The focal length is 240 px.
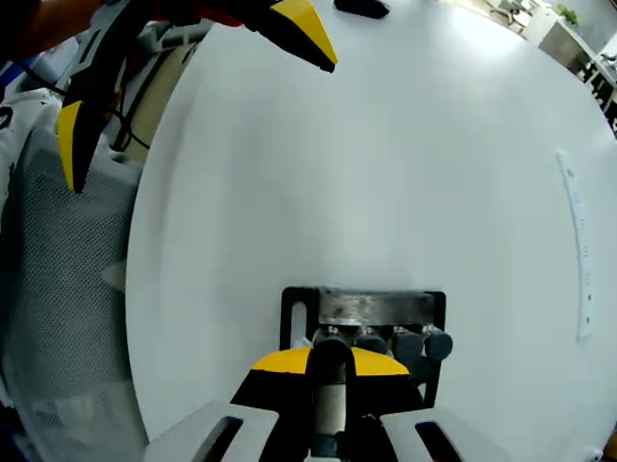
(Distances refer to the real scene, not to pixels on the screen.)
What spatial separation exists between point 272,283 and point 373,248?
0.088 metres

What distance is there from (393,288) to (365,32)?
0.357 metres

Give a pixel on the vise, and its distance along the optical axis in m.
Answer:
(365, 308), 0.144 m

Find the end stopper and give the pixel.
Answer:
[333, 345]

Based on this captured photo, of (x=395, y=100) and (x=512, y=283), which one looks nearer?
(x=512, y=283)

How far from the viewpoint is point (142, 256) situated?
20.4cm

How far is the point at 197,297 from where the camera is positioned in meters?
0.193

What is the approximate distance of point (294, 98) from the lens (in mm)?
235

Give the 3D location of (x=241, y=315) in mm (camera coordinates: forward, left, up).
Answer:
(188, 56, -70)

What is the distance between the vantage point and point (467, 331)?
174 millimetres

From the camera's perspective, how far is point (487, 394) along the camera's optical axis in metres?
0.156

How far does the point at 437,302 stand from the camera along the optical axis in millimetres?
178

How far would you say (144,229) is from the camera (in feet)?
0.688

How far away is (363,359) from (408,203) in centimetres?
15.4

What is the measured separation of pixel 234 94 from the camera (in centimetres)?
24.2

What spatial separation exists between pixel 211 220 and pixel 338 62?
24.0cm

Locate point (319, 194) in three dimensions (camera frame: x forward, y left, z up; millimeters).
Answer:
(208, -9, 32)

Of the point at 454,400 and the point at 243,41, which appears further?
the point at 243,41

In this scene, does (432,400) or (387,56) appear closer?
(432,400)
